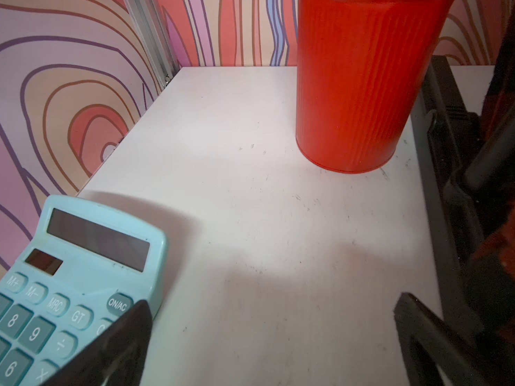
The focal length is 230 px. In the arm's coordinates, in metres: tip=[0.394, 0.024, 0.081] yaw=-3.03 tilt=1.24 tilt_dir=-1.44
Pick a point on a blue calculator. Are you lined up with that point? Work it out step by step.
Blue calculator: pixel (37, 300)
Where the gripper would land if it went straight down: (270, 350)
Error right in the picture ≈ -0.151 m
Error up in the picture ≈ 0.024 m
Picture right, in the arm's axes = (cos(yaw), sin(yaw)) = (cos(-3.03), sin(-3.03)) = (-0.994, -0.111)
Picture up, in the arm's axes = (-sin(yaw), cos(yaw)) = (0.111, -0.994)
Move = error right × picture right + error up × picture up = -0.151 × (-0.994, -0.111) + 0.024 × (0.111, -0.994) = (0.153, -0.007) m
Goal = tip + move = (0.394, 0.024) + (0.153, -0.007) = (0.547, 0.017) m
Length of the move = √(0.153² + (-0.007)²) = 0.153 m
Lined up (within 0.02 m)? 0.153 ≥ 0.02, so no
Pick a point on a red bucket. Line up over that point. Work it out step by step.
Red bucket: pixel (362, 77)
Where the gripper would land if it went straight down: (270, 350)
Error right in the picture ≈ 0.071 m
Error up in the picture ≈ 0.131 m
Picture right, in the arm's axes = (cos(yaw), sin(yaw)) = (cos(-3.03), sin(-3.03)) = (-0.994, -0.111)
Picture up, in the arm's axes = (-sin(yaw), cos(yaw)) = (0.111, -0.994)
Move = error right × picture right + error up × picture up = 0.071 × (-0.994, -0.111) + 0.131 × (0.111, -0.994) = (-0.056, -0.138) m
Goal = tip + move = (0.394, 0.024) + (-0.056, -0.138) = (0.338, -0.114) m
Length of the move = √((-0.056)² + (-0.138)²) = 0.149 m
Lined up before moving (within 0.02 m)? 0.149 ≥ 0.02, so no
